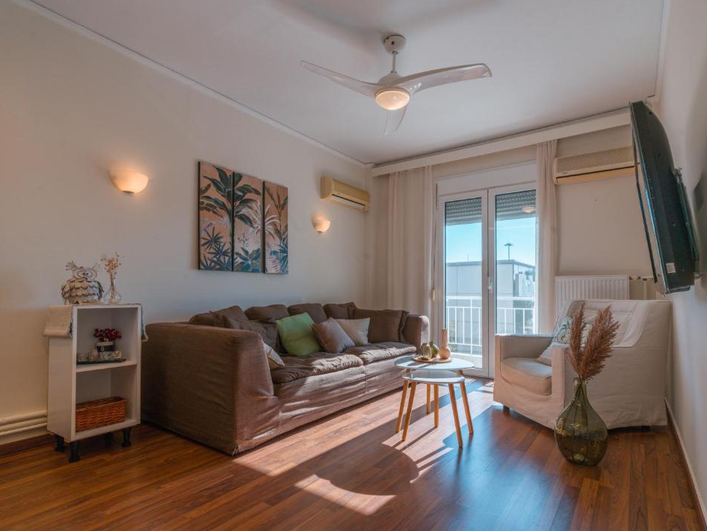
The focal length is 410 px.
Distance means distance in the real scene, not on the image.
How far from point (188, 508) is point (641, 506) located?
2.12 metres

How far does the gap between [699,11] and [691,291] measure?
1334mm

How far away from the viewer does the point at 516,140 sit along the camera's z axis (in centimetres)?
465

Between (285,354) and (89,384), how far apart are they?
148 cm

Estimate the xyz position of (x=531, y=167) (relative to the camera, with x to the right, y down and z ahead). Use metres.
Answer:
(2.08, -1.15, 4.72)

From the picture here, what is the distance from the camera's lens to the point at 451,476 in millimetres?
2209

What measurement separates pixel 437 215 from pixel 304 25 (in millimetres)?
3102

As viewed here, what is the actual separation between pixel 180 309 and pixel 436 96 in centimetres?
300

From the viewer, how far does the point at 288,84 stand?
3640mm

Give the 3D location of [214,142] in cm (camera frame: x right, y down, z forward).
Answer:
(-130, -115, 384)

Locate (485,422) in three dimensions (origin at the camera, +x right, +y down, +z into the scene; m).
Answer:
(1.02, 1.21, 3.13)

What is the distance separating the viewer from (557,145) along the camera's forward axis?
14.7 ft

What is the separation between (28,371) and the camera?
8.76 feet

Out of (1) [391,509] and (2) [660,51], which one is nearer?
(1) [391,509]

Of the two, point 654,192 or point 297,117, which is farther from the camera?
point 297,117

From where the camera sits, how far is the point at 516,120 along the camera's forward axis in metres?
4.32

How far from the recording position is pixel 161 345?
297 centimetres

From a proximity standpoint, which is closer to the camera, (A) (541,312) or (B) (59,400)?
(B) (59,400)

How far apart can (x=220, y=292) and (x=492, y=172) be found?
3476mm

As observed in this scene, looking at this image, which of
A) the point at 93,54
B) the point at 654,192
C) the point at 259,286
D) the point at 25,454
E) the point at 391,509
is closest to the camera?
the point at 654,192

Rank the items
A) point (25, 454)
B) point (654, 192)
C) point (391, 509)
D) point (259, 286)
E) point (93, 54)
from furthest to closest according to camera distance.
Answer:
1. point (259, 286)
2. point (93, 54)
3. point (25, 454)
4. point (391, 509)
5. point (654, 192)

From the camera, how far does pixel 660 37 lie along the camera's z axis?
9.49 feet

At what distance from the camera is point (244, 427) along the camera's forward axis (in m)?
2.53
